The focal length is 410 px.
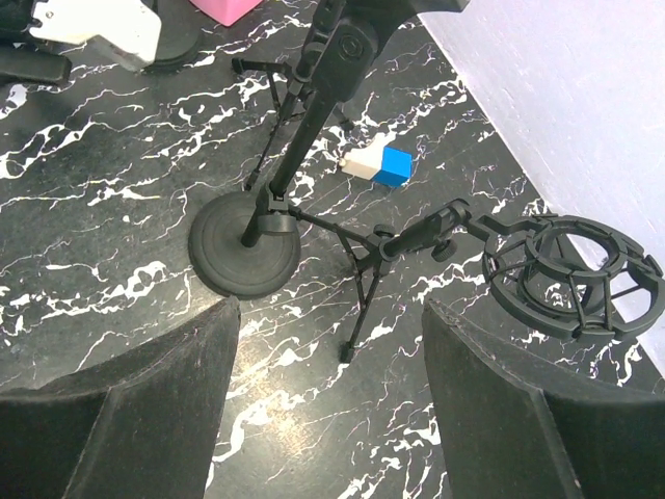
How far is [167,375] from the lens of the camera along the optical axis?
0.085 m

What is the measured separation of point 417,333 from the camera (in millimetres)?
476

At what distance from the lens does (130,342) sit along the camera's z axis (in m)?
0.371

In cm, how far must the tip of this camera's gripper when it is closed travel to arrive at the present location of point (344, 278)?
31.3

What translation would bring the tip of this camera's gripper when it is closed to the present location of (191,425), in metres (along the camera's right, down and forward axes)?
(-0.033, 0.023, -0.049)

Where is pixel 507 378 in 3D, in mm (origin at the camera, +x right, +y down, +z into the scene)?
(33, 24, 78)

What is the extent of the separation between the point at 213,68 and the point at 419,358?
1.353ft

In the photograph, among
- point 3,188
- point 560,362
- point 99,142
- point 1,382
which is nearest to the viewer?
point 1,382

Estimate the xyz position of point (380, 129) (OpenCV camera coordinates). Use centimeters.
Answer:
(6.3, -16.3, 53.5)

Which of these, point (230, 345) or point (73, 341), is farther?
point (73, 341)

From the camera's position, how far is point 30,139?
0.385m

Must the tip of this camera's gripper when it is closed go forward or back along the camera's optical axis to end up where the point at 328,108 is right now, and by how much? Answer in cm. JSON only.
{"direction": "forward", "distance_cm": 6.0}

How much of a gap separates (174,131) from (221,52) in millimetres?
123

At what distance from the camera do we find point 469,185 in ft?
1.849

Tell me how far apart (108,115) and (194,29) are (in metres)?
0.142

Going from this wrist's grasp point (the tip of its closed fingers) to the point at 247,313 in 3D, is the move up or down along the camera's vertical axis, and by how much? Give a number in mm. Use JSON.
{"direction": "down", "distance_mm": 41}

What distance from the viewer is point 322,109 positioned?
0.691 ft

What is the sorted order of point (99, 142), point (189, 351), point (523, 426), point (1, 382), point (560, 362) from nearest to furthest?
point (523, 426) < point (189, 351) < point (1, 382) < point (99, 142) < point (560, 362)

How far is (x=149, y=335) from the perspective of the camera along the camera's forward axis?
378 millimetres

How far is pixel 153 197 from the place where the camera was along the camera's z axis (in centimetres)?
41.1

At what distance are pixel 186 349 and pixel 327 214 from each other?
386 millimetres

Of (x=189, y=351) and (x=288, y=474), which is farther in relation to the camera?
(x=288, y=474)

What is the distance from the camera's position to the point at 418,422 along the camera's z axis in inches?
17.66

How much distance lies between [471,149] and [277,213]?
0.390m

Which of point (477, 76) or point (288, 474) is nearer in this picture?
point (288, 474)

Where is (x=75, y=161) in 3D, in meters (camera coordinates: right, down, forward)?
(-0.252, -0.090, 0.394)

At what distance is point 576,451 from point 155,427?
7.3cm
